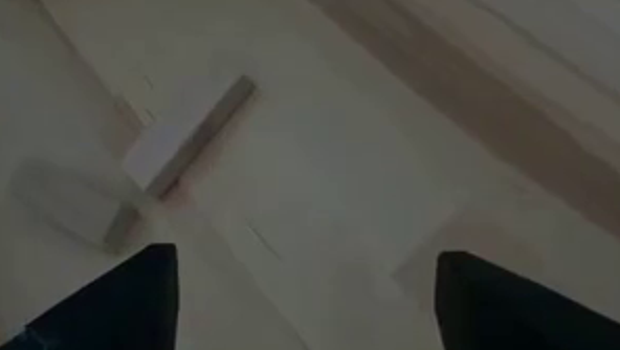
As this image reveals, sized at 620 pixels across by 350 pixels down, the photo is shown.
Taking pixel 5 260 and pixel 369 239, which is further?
pixel 5 260

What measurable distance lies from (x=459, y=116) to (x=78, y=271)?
20.2 cm

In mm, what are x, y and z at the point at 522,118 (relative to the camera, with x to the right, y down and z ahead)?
(88, -24, 293)

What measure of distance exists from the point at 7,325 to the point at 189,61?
6.66 inches

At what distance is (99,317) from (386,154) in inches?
9.44

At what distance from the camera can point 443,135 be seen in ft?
0.990

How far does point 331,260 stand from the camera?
0.984ft

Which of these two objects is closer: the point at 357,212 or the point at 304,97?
the point at 357,212

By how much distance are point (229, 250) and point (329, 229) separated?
1.94 inches

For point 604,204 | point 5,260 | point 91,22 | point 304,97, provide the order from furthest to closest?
point 91,22, point 5,260, point 304,97, point 604,204

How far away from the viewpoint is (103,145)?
14.25 inches

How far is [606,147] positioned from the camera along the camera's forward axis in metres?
0.279

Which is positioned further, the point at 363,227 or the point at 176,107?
the point at 176,107

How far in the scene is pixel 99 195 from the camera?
1.106 feet

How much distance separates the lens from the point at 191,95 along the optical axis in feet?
1.130

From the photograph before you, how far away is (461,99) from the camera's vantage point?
0.998 ft

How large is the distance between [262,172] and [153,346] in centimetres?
23.8

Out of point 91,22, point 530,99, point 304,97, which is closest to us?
point 530,99

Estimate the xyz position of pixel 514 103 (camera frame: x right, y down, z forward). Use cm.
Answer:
(8.6, -3.0, 29.6)

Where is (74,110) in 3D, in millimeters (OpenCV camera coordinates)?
(-135, -37, 377)

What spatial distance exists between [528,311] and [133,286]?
4.9 centimetres

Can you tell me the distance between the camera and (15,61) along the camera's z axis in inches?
16.02

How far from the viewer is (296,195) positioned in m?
0.315
